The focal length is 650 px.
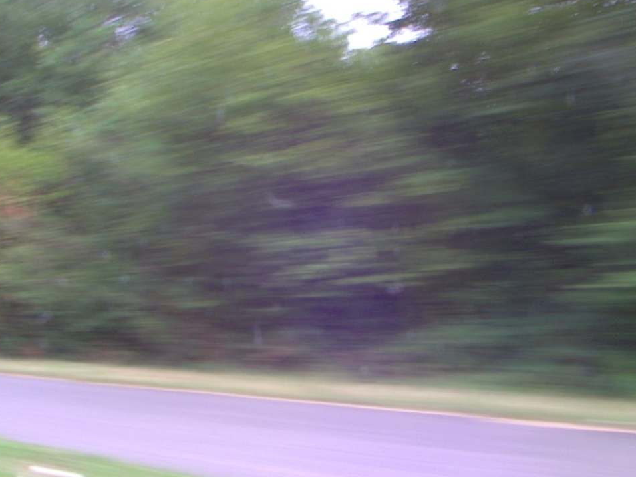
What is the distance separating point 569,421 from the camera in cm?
634

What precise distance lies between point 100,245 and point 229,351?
12.4ft

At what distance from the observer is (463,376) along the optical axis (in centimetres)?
869

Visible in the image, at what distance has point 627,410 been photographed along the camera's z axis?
6709mm

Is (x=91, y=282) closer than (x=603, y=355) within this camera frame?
No

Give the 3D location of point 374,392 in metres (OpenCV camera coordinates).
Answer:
(0.74, 1.93, 8.40)

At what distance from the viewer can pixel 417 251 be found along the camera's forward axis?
9.30 meters

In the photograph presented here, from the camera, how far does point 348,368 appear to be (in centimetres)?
959

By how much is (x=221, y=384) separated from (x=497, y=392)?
12.7 ft

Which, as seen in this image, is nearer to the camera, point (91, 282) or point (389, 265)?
point (389, 265)

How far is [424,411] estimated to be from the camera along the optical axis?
7.20 meters

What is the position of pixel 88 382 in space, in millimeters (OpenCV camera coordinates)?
(-3692, 2231, 10475)

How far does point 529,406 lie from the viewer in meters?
6.62

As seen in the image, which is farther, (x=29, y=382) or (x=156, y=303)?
(x=156, y=303)

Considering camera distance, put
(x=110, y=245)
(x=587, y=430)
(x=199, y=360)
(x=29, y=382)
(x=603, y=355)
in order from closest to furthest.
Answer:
1. (x=587, y=430)
2. (x=603, y=355)
3. (x=29, y=382)
4. (x=199, y=360)
5. (x=110, y=245)

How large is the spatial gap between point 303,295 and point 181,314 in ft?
12.0

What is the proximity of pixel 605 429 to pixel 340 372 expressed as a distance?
4329mm

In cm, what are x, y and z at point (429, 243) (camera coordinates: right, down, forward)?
(158, 7, 919)

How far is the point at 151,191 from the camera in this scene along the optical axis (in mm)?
13261

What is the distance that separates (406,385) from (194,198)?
5.86 m

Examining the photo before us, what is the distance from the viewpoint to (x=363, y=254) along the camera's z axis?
35.3 ft

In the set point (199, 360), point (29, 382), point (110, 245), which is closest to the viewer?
point (29, 382)

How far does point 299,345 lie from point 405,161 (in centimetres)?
319
